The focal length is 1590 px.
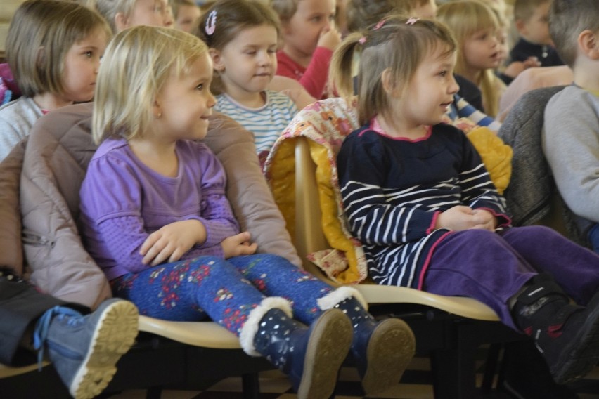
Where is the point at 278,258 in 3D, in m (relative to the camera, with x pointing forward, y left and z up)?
(3.45, 0.05, -0.13)

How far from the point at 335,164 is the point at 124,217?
0.77 meters

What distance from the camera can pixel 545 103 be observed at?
4.39 metres

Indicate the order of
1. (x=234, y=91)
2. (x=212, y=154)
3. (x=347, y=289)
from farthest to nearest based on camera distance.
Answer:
(x=234, y=91) > (x=212, y=154) > (x=347, y=289)

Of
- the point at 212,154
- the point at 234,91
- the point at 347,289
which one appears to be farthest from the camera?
the point at 234,91

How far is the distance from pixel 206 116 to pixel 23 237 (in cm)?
54

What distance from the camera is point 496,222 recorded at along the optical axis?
13.0 feet

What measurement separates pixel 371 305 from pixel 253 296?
79 cm

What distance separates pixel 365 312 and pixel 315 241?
77 cm

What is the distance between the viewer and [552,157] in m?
4.20

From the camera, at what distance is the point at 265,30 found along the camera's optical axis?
15.8ft

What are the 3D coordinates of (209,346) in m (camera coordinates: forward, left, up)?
(2.97, 0.17, -0.28)

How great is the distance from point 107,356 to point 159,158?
94cm

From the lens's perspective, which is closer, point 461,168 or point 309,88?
point 461,168

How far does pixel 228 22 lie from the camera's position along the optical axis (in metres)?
4.81

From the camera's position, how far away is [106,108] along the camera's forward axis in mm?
3510

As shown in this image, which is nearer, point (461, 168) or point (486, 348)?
point (461, 168)

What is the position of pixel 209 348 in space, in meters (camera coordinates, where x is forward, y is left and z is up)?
(3.17, 0.18, -0.30)

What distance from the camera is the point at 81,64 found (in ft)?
13.2

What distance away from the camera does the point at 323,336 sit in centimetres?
279

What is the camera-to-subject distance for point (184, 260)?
3328 mm

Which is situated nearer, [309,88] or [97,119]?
[97,119]

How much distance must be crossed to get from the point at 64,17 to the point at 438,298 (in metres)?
1.25
